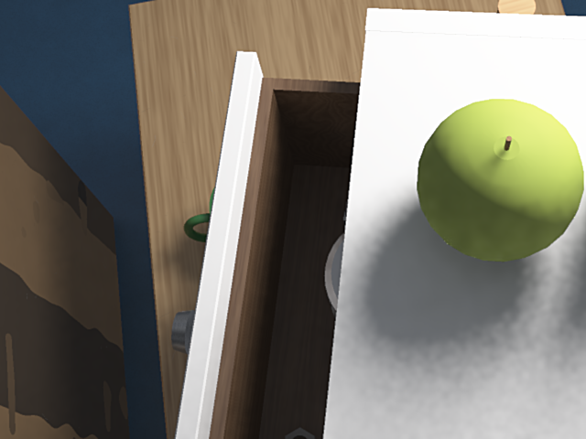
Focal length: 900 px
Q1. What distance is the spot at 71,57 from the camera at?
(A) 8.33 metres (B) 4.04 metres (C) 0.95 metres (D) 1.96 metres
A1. (D)

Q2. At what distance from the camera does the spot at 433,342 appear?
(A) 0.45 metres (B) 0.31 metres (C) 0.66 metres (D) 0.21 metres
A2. (A)

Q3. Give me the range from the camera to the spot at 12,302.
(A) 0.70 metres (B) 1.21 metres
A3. (B)

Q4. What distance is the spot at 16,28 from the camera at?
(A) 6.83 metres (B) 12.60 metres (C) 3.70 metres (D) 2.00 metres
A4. (D)

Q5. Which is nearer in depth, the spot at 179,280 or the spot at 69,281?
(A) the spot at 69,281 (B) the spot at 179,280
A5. (B)

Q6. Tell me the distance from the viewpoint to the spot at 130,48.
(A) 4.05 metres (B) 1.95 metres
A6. (B)

